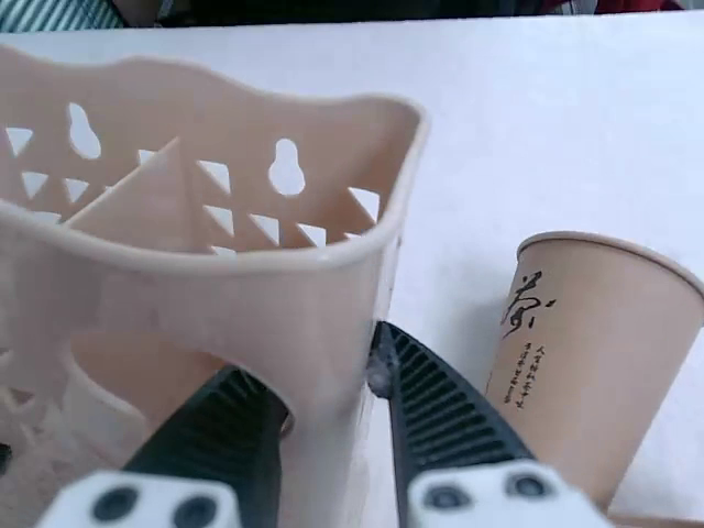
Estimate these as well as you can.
the spot at (696, 435) depth value ... 231 mm.
the spot at (635, 297) to the spot at (581, 292) dist ... 18 mm.
the spot at (666, 116) to the spot at (567, 97) straight line ... 59 mm.
